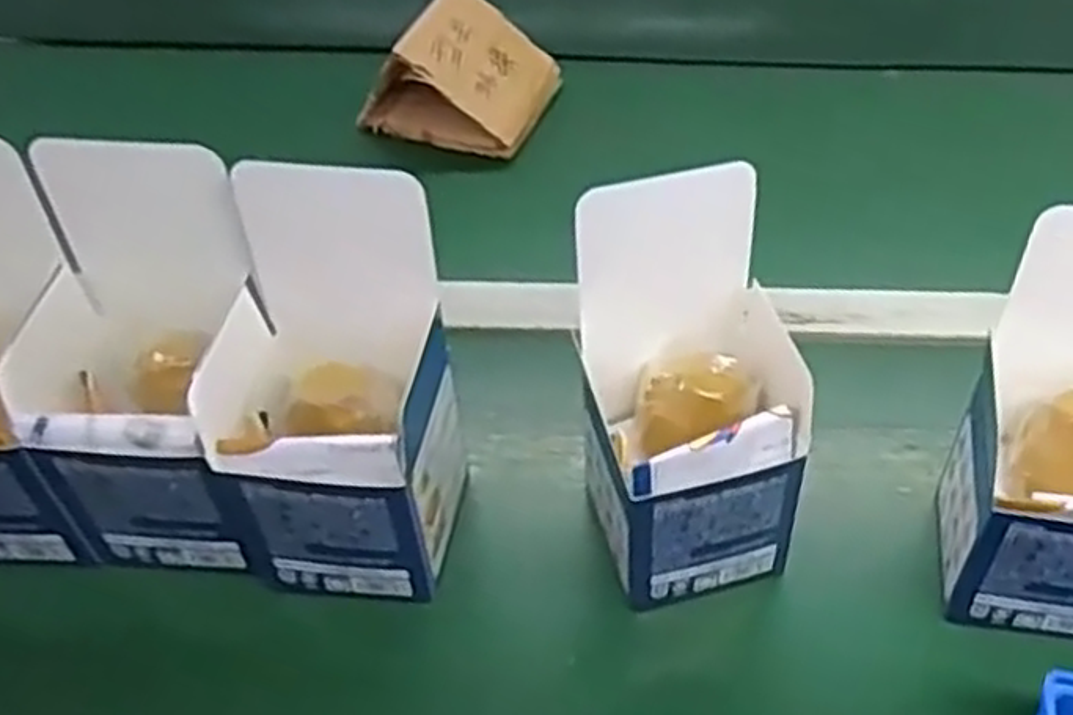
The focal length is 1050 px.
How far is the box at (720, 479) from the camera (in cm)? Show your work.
Edge pixels: (682, 170), (708, 592)
Actual span ~ 19.1 cm
Apparent span = sqrt((708 - 682)**2 + (592 - 170)**2) = 423 px
Distance from the camera = focal length * actual span / apparent span = 1050 * 19.1 / 423 = 47.4 cm
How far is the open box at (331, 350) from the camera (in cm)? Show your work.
Edge pixels: (350, 167), (323, 594)
Actual span ~ 19.1 cm
Apparent span = sqrt((350 - 323)**2 + (594 - 167)**2) = 428 px
Distance from the camera = focal length * actual span / apparent span = 1050 * 19.1 / 428 = 46.9 cm
